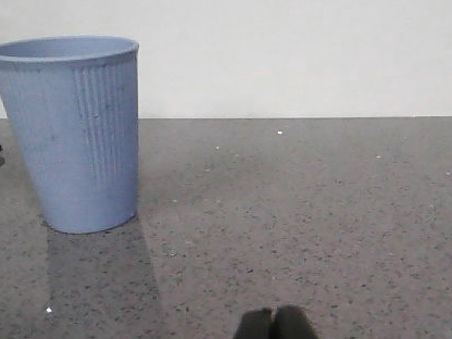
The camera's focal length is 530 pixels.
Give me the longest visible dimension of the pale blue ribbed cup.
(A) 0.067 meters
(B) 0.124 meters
B
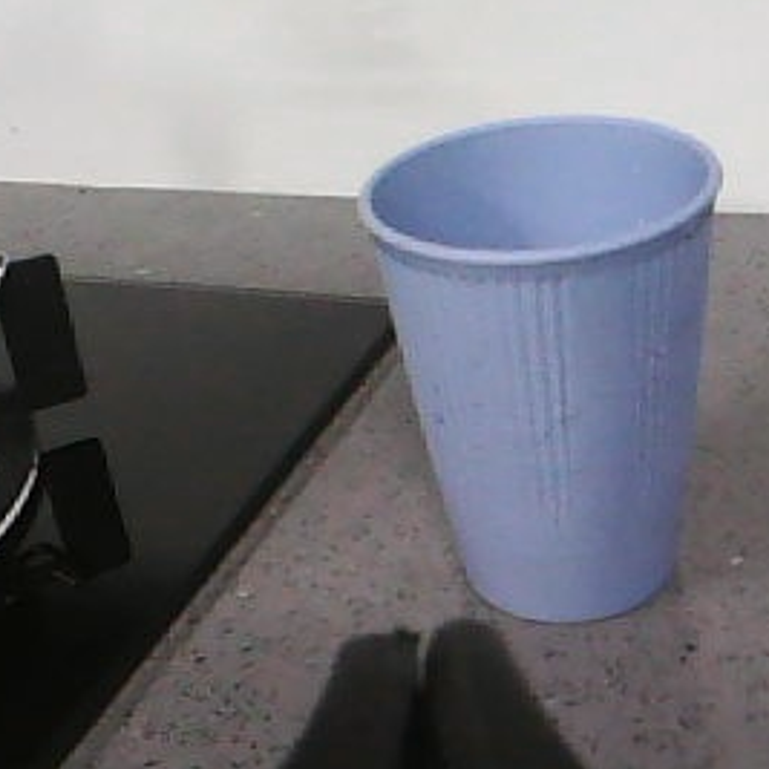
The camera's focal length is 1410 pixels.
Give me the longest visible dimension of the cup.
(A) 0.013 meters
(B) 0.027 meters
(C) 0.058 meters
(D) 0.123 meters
D
